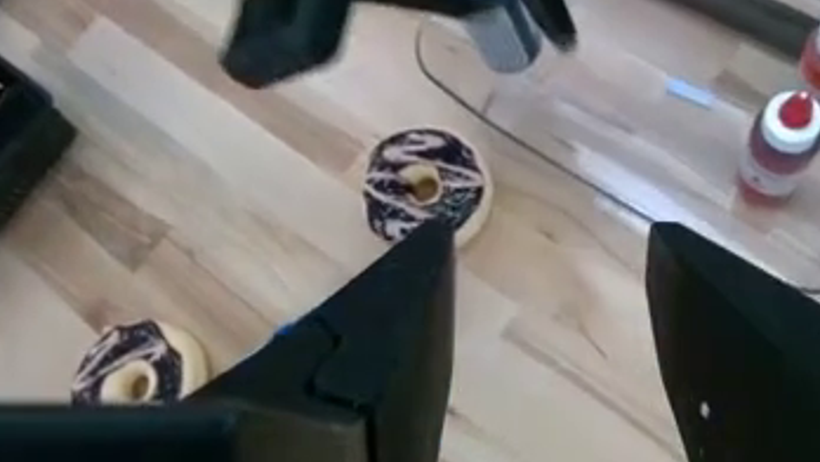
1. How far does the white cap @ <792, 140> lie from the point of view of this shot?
36.6 centimetres
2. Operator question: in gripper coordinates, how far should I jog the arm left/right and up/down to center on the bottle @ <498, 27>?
0.3 centimetres to the left; 3.4 centimetres down
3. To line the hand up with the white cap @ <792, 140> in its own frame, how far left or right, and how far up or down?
13.8 centimetres to the right; 8.1 centimetres down
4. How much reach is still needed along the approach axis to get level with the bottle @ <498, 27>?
27.6 centimetres
